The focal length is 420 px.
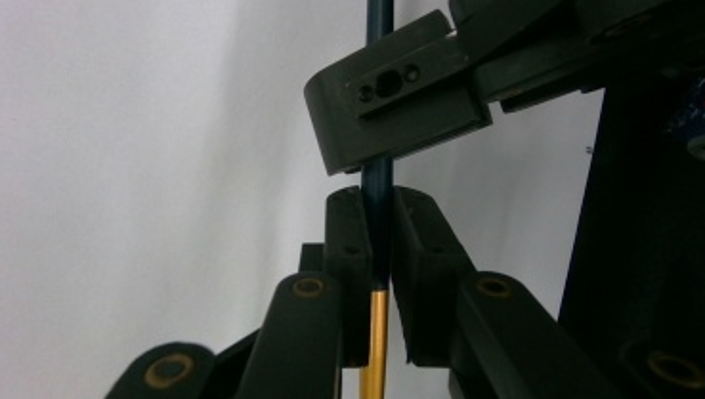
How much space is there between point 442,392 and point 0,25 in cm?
23.2

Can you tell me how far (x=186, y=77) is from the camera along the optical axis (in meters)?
0.163

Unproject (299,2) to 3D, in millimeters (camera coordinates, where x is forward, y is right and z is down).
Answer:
(166, -22, -80)

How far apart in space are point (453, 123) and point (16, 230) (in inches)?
6.76

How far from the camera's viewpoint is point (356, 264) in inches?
3.06

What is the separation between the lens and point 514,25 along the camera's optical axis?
0.078 meters

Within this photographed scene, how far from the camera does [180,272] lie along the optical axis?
0.548ft

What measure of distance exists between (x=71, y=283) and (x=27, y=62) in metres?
0.089

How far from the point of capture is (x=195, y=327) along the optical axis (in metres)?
0.169

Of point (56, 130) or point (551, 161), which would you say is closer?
point (56, 130)

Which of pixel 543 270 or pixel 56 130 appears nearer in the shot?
pixel 56 130

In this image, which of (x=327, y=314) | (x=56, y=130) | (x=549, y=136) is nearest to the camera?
(x=327, y=314)

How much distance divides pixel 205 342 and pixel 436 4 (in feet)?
0.558

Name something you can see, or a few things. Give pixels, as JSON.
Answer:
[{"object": "dark blue shaft", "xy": [379, 21]}]

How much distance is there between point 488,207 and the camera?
180mm

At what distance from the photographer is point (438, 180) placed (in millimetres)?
177

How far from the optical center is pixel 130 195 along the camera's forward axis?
163 mm

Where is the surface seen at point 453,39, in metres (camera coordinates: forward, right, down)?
(0.087, 0.021, -0.034)
